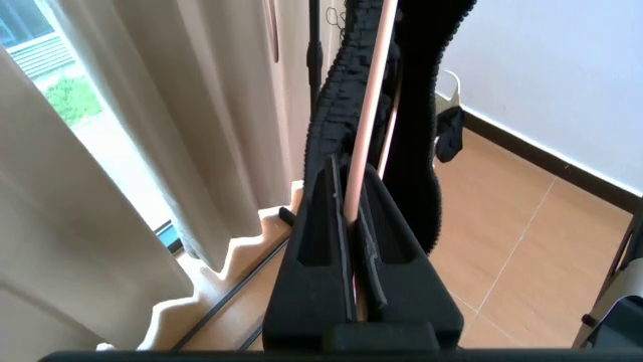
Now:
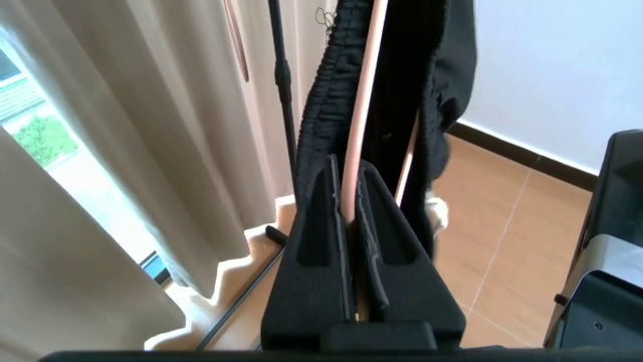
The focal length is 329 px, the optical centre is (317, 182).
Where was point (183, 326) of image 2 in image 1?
[191, 295]
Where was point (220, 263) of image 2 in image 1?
[232, 240]
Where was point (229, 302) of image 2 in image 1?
[238, 277]
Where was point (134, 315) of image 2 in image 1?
[146, 281]
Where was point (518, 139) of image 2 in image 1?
[547, 144]
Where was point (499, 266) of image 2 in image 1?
[512, 273]
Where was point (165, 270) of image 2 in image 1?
[178, 241]
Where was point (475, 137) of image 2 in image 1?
[498, 136]
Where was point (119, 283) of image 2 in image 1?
[134, 249]
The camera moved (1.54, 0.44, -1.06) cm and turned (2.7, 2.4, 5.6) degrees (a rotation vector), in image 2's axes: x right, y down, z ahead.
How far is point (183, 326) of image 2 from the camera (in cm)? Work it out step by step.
Match in image 1: (191, 295)
Lens distortion: small
With the camera's turn undone = (191, 295) rotated by (-2.7, -2.4, -5.6) degrees = (185, 328)
Parallax in x = 185 - 183 = 2 px, too small to triangulate
Depth by eye ~ 111.4 cm
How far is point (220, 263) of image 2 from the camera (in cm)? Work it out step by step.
Match in image 1: (232, 240)
Lens distortion: small
With the camera's turn undone = (232, 240) rotated by (-2.7, -2.4, -5.6) degrees = (223, 266)
Parallax in x = 223 - 220 = 3 px, too small to triangulate
Depth by eye ~ 121.9 cm
